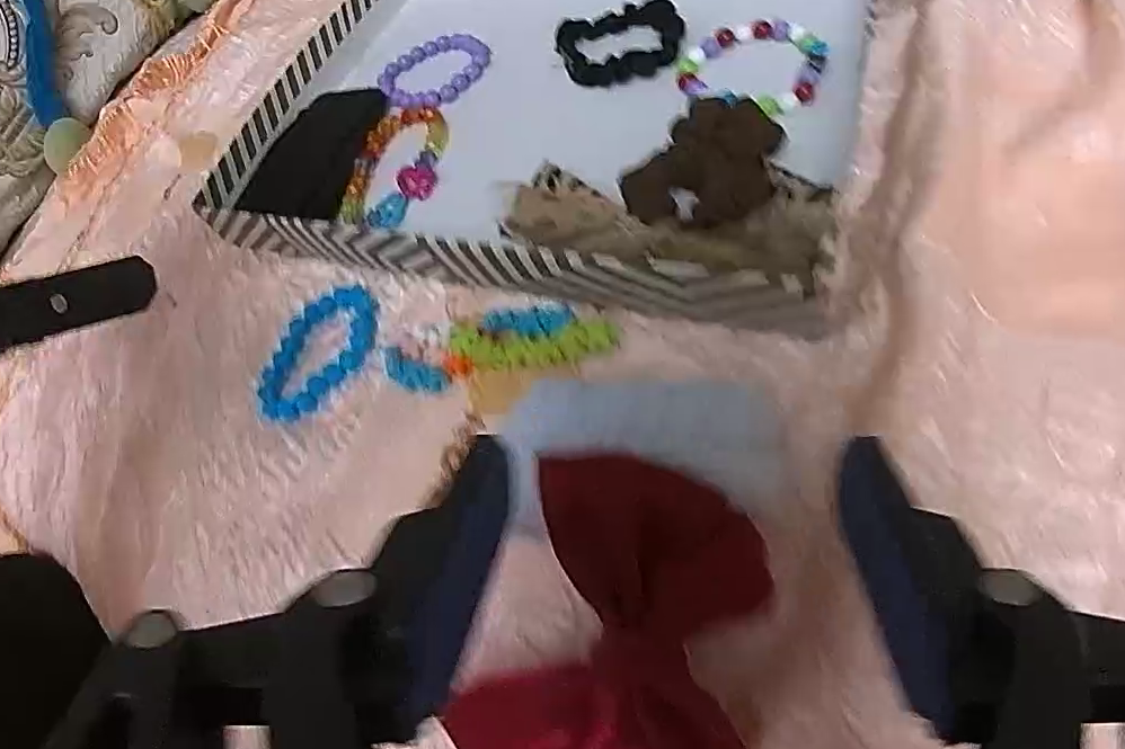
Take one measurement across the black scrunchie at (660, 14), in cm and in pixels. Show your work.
Real size ≈ 6.4 cm
Edge pixels: (562, 59), (686, 28)
Apparent size = √((686 - 562)² + (59 - 28)²) = 128 px
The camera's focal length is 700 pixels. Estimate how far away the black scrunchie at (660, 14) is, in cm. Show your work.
Distance from the camera = focal length × real size / apparent size = 700 × 6.4 / 128 = 35.0 cm
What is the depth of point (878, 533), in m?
0.091
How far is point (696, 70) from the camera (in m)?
0.320
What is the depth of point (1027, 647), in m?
0.062
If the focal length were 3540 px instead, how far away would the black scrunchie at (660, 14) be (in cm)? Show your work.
Distance from the camera = focal length × real size / apparent size = 3540 × 6.4 / 128 = 177.0 cm
